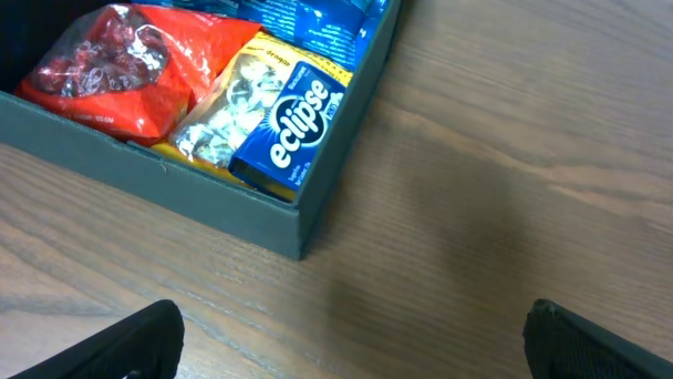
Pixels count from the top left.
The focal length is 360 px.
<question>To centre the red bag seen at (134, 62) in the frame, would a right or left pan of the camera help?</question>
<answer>Left.</answer>
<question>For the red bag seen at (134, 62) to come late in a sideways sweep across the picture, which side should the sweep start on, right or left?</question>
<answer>Right.</answer>
